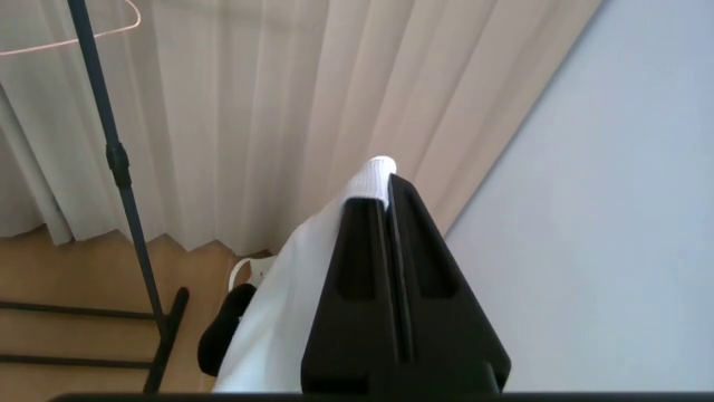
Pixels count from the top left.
When you look at this photo, can you tell me which of the two, the spot at pixel column 654, row 252 or the spot at pixel column 59, row 281, is positioned farther away from the camera that took it?
Answer:
The spot at pixel column 59, row 281
Straight-line distance, the spot at pixel column 470, row 159 to the spot at pixel column 328, row 144 (mm)?
Answer:
Approximately 474 mm
For this image, determine the depth of the spot at pixel column 57, row 310. [mm]
Answer:
Approximately 1197 mm
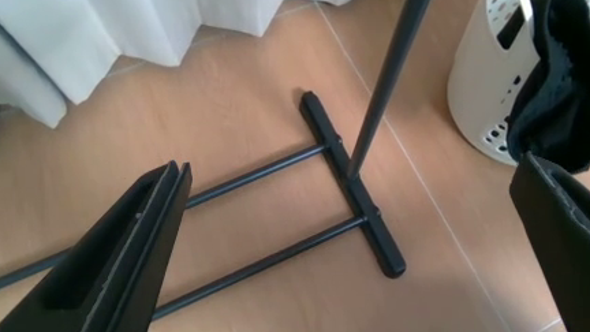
When you look at this photo, can you tell me which of the two, the spot at pixel column 264, row 122 or the spot at pixel column 7, row 55, is positioned farther away from the camera that took it?
Answer:
The spot at pixel column 264, row 122
Straight-line distance, the spot at pixel column 7, row 55 to the spot at pixel column 4, row 64 (mm)?
Answer:
Approximately 17 mm
For this image, determine the depth of the spot at pixel column 34, row 71. [mm]
Answer:
Approximately 784 mm
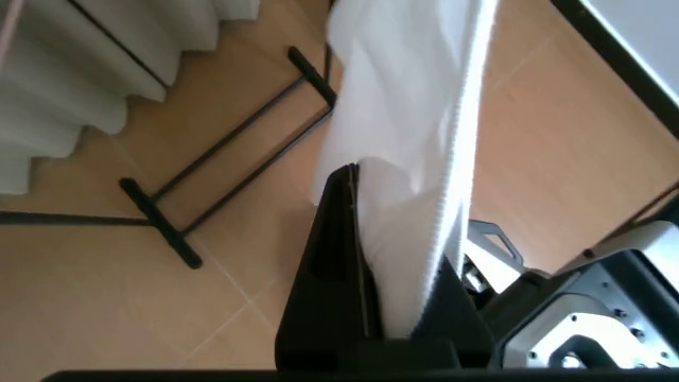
When you look at this photo, can you tell me which of the two, the spot at pixel column 636, row 287 or the spot at pixel column 158, row 241, is positioned farther away from the camera that took it?
Answer:
The spot at pixel column 158, row 241
Straight-line distance, the spot at pixel column 636, row 287 to the spot at pixel column 303, row 30 (mm)?
Answer:
Approximately 1281 mm
For this image, determine the depth of the spot at pixel column 172, row 86. [mm]
Answer:
Approximately 1270 mm
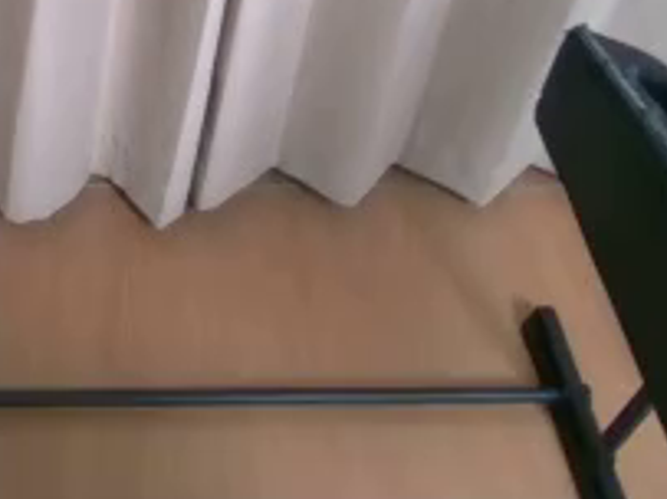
When you look at this photo, can you tell me which of the two, the spot at pixel column 192, row 1 or the spot at pixel column 507, row 267, is positioned farther away from the camera that took it?
Answer:
The spot at pixel column 507, row 267
Straight-line distance, the spot at pixel column 218, row 323 to the spot at pixel column 389, row 221 (mm)?
Answer:
Approximately 309 mm
For this image, determine the depth of the spot at pixel column 389, row 221. [mm]
Answer:
Approximately 1576 mm
